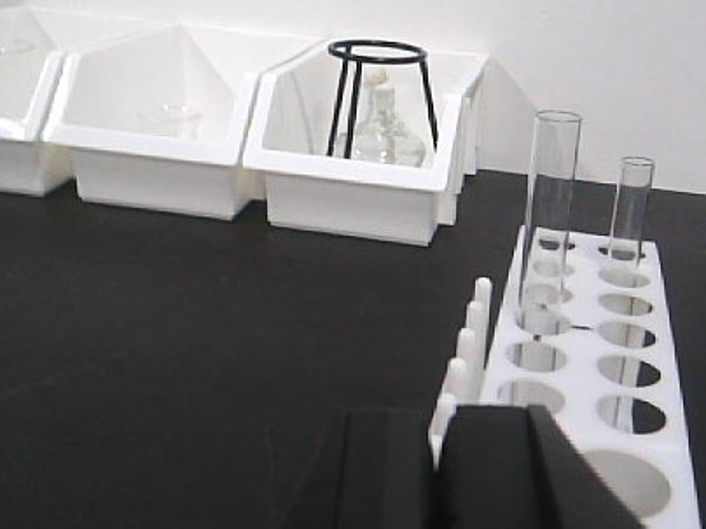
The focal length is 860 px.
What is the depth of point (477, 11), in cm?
80.1
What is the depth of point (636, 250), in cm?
39.8
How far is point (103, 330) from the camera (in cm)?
51.4
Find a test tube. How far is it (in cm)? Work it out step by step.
Pixel: (636, 170)
Edges: (622, 260), (638, 157)
Size in the image = sqrt((638 - 622)**2 + (260 - 157)**2) = 104 px
Real size ~ 4.9 cm
Depth = focal length * real size / size in the image = 860 * 4.9 / 104 = 40.5 cm
